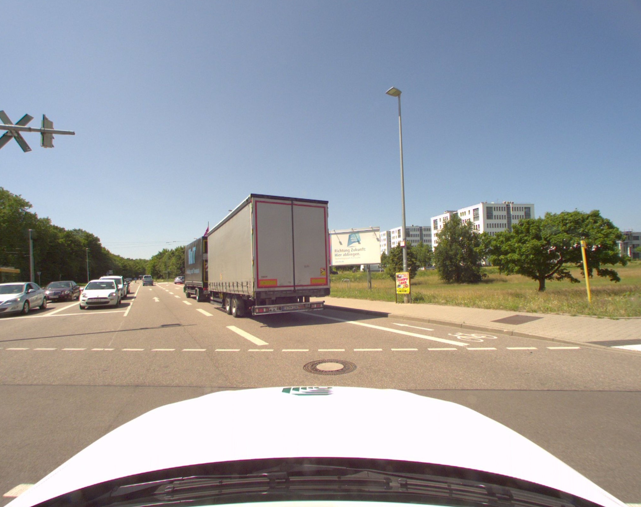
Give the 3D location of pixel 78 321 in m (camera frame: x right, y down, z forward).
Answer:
(-9.07, 2.48, 10.90)

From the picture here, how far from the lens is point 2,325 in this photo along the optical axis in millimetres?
10070

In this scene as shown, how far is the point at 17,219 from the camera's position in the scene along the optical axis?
64.4 meters

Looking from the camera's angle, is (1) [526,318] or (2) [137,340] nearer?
(2) [137,340]

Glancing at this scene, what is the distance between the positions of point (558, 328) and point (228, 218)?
9.90 metres

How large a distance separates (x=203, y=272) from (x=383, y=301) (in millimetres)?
9549

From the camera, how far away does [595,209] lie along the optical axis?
86.3 feet

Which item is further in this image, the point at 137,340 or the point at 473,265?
the point at 473,265

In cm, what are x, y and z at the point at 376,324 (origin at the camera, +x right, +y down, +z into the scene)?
(155, 200, 880)

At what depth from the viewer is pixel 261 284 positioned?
8356 mm

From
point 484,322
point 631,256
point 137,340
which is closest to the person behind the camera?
point 137,340

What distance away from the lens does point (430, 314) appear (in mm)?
9621

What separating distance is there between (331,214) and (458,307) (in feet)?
17.6

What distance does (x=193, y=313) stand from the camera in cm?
1273

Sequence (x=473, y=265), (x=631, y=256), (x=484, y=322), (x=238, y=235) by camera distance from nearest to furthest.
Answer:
1. (x=484, y=322)
2. (x=238, y=235)
3. (x=631, y=256)
4. (x=473, y=265)

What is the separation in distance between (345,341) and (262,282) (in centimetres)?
293

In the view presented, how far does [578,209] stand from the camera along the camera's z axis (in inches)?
1023

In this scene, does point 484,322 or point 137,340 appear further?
point 484,322

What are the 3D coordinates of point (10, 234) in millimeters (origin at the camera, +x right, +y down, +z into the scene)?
(-66502, -4102, 62547)

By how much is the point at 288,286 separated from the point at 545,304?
292 inches

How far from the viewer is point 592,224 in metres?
25.5

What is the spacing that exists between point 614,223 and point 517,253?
23.9 ft

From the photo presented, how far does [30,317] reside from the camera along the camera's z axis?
12.4 meters
